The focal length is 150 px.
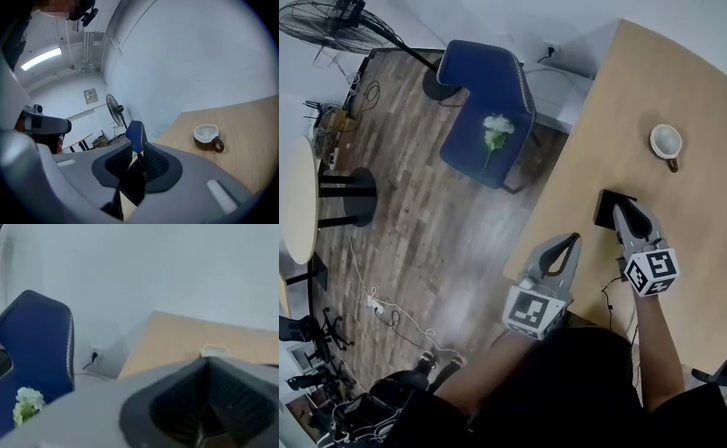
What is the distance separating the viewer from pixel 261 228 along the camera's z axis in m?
0.52

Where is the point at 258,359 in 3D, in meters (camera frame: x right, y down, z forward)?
(0.438, 0.123, 0.498)

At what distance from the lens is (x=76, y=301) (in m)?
1.00

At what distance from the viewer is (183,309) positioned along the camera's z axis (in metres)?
0.84

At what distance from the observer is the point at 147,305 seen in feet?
2.92

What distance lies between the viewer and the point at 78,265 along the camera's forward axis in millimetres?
898

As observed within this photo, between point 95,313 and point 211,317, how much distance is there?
69.4cm

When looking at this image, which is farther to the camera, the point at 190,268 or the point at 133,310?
the point at 133,310

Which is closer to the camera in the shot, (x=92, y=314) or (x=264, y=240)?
(x=264, y=240)

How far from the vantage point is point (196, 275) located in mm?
741

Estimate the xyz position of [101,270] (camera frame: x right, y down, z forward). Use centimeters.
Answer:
(-23.6, -35.1, 87.3)

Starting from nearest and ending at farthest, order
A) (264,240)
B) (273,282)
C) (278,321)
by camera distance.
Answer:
(264,240), (273,282), (278,321)

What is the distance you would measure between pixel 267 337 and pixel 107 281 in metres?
0.96

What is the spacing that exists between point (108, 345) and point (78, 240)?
65.5cm

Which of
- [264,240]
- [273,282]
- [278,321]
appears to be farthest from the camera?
[278,321]

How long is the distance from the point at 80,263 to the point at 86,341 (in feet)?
1.61

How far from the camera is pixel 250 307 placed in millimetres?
740

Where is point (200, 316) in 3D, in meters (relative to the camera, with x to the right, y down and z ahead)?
(0.336, -0.102, 0.832)

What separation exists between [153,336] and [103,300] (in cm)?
45.7

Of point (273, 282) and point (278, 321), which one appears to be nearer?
point (273, 282)

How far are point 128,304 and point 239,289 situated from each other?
64.8 centimetres

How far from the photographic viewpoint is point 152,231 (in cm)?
70.4

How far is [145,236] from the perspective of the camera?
72.7 centimetres
